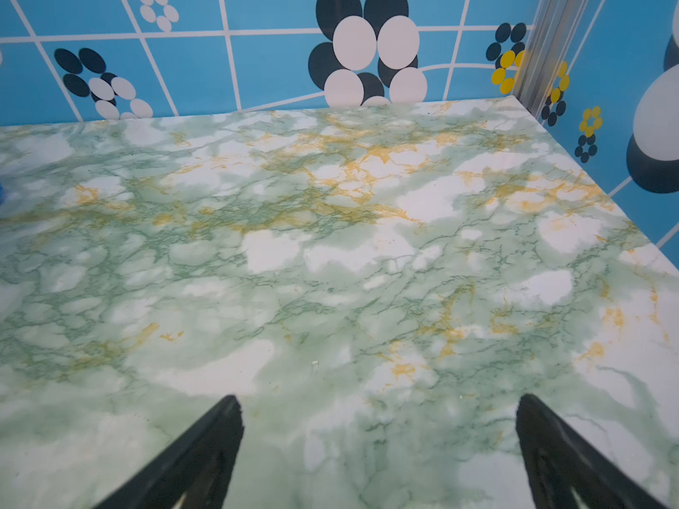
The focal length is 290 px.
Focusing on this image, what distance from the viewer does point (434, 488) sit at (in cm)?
13.5

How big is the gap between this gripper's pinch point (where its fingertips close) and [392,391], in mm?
76

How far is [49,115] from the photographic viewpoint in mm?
403

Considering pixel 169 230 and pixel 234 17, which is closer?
pixel 169 230

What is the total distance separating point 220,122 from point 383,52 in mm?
230

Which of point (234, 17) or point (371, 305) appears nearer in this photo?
point (371, 305)

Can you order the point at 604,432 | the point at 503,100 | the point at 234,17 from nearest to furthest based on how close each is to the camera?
the point at 604,432, the point at 234,17, the point at 503,100

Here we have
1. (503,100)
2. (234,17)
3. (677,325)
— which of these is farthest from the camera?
(503,100)

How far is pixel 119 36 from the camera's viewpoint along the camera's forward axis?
35.2 centimetres

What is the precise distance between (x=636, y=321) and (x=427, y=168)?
0.203 meters

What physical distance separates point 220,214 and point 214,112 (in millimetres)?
197

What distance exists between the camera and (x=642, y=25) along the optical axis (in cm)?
26.3

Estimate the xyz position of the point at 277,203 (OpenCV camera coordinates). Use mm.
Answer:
(-56, -44, 268)

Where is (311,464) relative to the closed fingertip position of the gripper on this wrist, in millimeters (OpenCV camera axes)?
(-22, 48, 50)

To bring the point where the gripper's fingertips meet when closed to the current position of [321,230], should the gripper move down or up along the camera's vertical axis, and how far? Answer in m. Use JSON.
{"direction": "up", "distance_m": 0.069}

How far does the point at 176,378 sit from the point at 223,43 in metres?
0.364

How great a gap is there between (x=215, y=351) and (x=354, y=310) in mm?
90

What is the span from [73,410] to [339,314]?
6.06 inches

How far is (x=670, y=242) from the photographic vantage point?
0.255 m

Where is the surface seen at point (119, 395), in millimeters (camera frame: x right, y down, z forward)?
(-123, 75, 172)

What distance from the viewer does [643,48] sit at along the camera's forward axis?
264 millimetres

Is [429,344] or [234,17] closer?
[429,344]

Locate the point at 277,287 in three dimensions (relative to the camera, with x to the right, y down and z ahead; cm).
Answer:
(-4.4, 2.2, 21.2)

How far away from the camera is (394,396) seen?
0.162 m

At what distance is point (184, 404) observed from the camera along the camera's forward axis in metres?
0.167

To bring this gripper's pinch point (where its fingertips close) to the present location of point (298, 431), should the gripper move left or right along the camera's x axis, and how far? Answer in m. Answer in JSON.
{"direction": "left", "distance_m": 0.029}

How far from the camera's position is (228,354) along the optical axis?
18.3 centimetres
